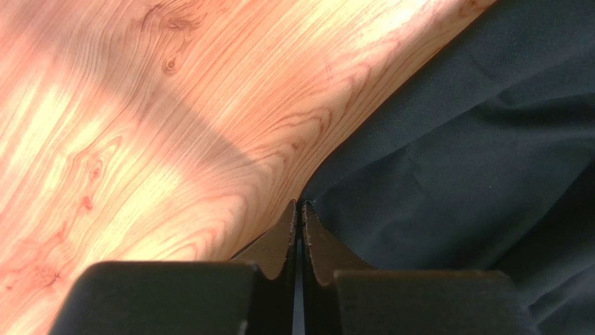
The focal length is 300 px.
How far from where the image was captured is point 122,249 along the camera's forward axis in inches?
7.52

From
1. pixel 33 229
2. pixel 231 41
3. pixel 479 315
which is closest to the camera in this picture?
pixel 479 315

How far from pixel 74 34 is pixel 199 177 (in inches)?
3.45

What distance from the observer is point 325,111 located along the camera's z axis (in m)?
0.161

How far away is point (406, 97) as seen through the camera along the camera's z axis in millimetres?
154

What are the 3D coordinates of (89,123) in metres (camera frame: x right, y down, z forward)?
(-0.109, -0.024, 0.154)

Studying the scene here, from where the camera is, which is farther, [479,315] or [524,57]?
[524,57]

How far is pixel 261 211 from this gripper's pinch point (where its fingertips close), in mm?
45

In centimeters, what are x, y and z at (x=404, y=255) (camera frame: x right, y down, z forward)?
(7.0, 5.8, 20.5)

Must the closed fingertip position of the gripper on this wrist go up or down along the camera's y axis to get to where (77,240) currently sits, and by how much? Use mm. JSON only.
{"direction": "down", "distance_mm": 24}

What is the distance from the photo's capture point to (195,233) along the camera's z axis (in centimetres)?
18.9

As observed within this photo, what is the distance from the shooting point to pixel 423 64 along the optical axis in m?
0.153

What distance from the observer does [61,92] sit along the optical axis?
146 mm

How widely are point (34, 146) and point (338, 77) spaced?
163 mm

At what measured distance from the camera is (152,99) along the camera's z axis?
0.495 ft

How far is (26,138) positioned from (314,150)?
151 mm

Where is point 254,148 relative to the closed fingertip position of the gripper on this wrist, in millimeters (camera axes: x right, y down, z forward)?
(-25, -31, 18)

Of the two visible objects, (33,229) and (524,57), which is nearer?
(524,57)

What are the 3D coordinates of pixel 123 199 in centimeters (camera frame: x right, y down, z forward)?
(-10.4, 1.7, 17.5)

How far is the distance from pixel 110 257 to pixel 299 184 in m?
0.132

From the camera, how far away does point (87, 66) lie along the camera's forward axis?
142 mm

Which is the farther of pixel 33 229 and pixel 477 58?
pixel 33 229

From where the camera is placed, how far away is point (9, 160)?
0.159 metres

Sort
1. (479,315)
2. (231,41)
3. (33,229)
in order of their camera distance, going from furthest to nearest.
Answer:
1. (33,229)
2. (231,41)
3. (479,315)

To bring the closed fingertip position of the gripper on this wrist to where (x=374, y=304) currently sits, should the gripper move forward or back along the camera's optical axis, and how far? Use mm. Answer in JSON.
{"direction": "back", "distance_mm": 118}

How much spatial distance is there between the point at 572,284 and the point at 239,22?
263mm

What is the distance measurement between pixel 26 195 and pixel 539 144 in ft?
0.975
